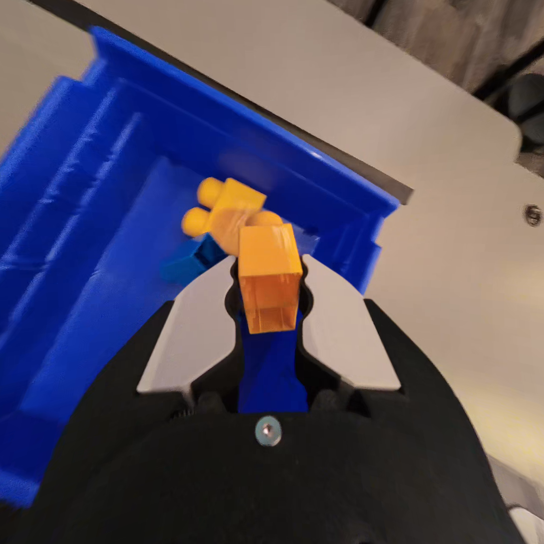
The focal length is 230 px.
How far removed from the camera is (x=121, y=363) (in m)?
0.07

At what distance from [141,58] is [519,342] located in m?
0.51

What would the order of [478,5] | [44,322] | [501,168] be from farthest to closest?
[478,5] > [501,168] > [44,322]

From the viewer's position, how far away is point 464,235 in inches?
11.37

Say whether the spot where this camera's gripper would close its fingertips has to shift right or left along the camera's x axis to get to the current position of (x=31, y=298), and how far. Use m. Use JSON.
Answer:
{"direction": "left", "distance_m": 0.169}

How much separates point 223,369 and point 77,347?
21.5cm

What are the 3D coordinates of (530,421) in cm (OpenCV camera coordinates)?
(36.4, 21.1, 32.1)

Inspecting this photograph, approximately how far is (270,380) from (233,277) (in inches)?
5.10

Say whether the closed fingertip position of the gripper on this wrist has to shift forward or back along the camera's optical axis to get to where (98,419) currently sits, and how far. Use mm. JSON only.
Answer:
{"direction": "back", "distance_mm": 89}

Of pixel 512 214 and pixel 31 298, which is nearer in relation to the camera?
pixel 31 298

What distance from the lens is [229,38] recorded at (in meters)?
0.25

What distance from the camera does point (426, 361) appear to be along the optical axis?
0.07 metres

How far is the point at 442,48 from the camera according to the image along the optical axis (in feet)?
3.83

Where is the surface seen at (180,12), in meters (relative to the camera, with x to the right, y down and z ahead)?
(-0.097, -0.273, 0.240)

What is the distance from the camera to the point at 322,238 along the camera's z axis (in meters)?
0.24

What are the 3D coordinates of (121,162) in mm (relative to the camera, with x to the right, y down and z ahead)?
(-121, -88, 183)

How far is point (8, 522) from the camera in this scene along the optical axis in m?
0.18

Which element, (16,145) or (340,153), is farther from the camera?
(340,153)

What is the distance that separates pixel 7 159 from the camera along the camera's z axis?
11.8 centimetres

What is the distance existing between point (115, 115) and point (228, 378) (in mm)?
195

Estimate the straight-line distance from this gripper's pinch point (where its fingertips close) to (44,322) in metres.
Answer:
0.19

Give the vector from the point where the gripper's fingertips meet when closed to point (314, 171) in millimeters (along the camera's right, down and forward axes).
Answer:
(31, -65, 17)

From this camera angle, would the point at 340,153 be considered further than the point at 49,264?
Yes

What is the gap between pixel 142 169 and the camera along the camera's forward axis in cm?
21.0

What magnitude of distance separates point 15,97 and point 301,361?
0.34 m

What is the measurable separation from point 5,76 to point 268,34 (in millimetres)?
260

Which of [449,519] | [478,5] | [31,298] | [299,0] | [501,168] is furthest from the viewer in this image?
[478,5]
